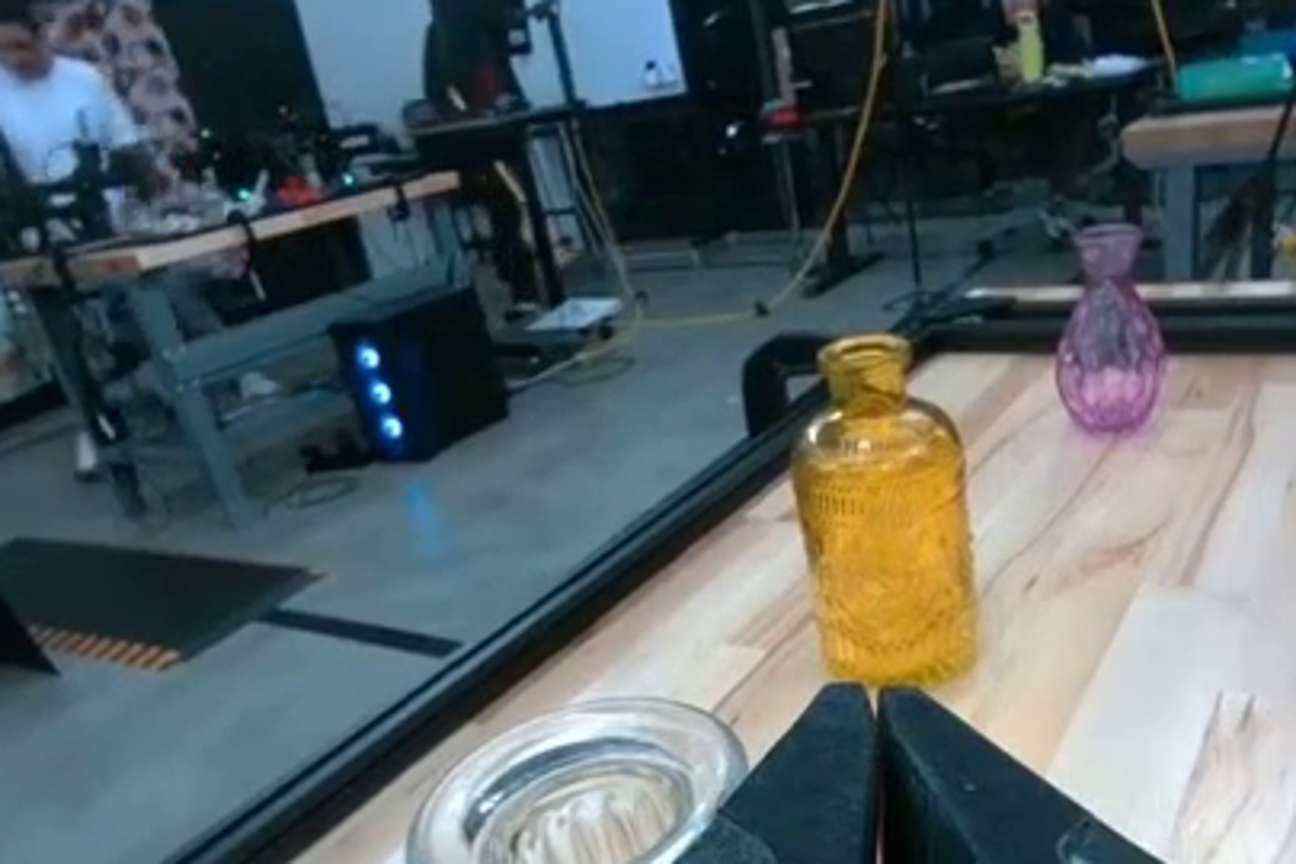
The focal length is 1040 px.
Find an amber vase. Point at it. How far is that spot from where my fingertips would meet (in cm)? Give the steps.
Where the fingertips would meet: at (871, 738), depth ≈ 11.0 cm
Amber vase: at (881, 449), depth ≈ 36.6 cm
Forward = object depth - fingertip depth = 36.6 - 11.0 = 25.6 cm
Right of the fingertips ≈ 2.7 cm
Down from the fingertips ≈ -5.7 cm
Total distance = sqrt(forward^2 + right^2 + down^2) = sqrt(25.6^2 + 2.7^2 + (-5.7)^2) = 26.4 cm
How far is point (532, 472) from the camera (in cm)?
329.5
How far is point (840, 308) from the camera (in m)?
4.50
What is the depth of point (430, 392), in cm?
354.6
